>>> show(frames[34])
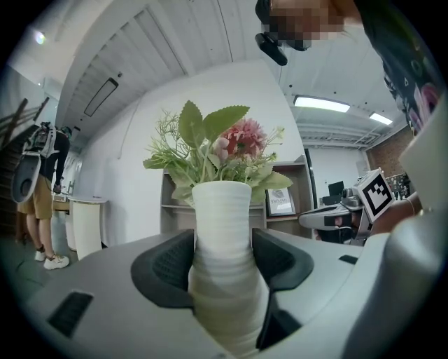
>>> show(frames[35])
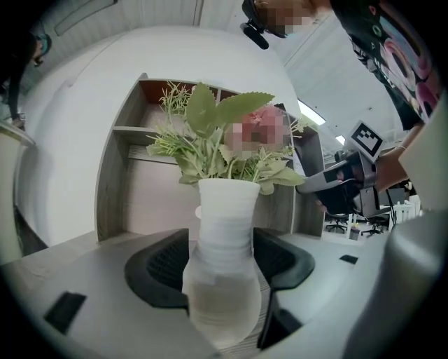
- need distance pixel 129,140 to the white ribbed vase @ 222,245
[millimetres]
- 392 mm.
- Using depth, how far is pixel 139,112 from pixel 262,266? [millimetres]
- 528 mm.
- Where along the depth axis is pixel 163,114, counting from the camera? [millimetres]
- 360 mm.
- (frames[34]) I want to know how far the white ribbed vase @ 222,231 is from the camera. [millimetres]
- 73 mm.
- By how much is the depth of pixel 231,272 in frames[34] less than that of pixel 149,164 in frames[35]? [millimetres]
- 259 mm.
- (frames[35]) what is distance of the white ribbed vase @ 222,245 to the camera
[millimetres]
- 66 mm.
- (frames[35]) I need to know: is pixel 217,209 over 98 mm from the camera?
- No.
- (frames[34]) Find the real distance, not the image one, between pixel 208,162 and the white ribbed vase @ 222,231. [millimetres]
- 59 mm.
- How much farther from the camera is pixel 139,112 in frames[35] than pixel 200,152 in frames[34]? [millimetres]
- 199 mm.
